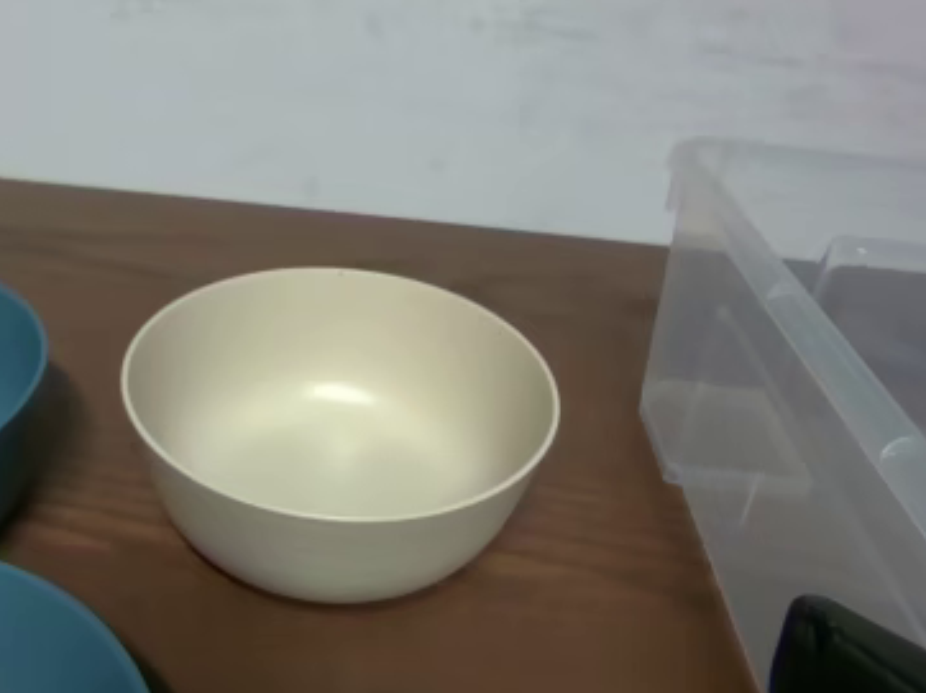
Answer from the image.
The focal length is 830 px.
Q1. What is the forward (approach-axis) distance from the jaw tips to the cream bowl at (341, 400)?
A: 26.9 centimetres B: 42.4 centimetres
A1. A

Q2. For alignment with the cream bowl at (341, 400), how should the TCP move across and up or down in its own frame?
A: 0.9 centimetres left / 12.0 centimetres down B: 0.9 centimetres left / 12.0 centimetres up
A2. A

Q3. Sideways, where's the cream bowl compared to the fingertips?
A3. 0.9 centimetres left

